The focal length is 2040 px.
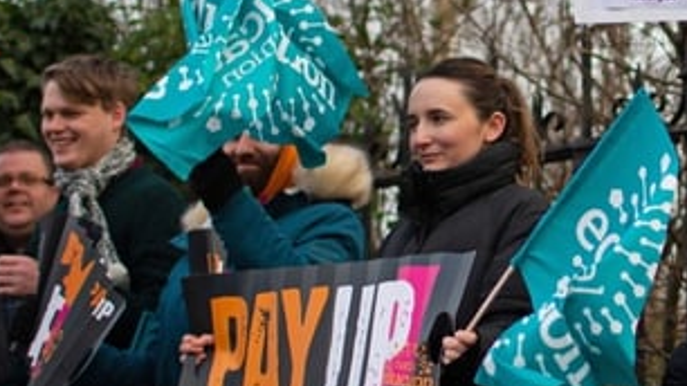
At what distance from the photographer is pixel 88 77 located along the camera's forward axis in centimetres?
623

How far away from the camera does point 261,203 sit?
558cm

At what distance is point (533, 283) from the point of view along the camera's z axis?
14.9ft

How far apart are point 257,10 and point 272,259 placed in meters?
0.63

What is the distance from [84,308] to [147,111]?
2.73ft

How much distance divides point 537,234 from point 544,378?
0.35 meters

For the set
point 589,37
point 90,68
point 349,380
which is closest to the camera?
point 349,380

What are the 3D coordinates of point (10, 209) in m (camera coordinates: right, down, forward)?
(-1.11, 0.06, 6.90)

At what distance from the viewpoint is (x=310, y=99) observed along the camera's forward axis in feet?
17.2

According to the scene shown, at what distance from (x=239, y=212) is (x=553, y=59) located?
5465 mm

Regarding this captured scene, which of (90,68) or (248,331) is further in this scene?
(90,68)

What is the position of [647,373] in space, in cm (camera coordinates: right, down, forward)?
(101, 60, 676)

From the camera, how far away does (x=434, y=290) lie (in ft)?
15.7

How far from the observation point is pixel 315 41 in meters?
5.33

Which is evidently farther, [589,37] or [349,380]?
[589,37]

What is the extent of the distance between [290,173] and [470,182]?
728mm

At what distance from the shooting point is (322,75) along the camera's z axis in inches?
211

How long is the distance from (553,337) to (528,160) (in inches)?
37.2

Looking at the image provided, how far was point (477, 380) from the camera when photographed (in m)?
4.46

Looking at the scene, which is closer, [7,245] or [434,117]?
[434,117]

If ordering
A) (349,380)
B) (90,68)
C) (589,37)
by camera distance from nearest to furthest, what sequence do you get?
1. (349,380)
2. (90,68)
3. (589,37)

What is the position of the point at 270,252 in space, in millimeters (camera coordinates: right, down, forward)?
(-185, 151, 5213)

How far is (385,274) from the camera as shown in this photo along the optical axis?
494 cm
